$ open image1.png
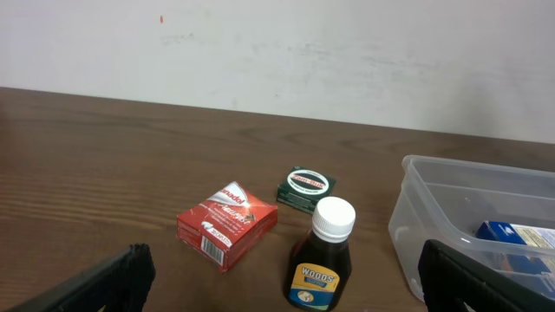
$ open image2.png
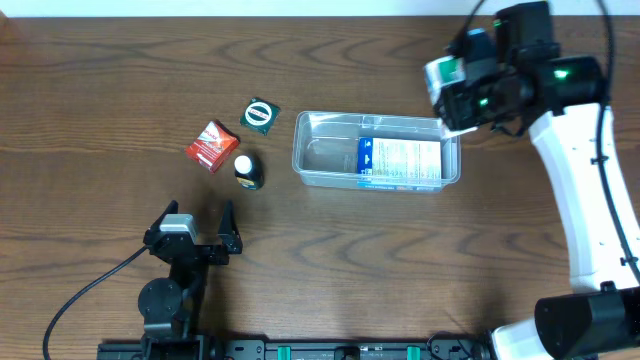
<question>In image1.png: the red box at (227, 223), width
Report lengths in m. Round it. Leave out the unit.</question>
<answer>0.08</answer>
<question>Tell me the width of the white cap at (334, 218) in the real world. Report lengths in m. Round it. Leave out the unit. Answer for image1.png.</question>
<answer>0.03</answer>
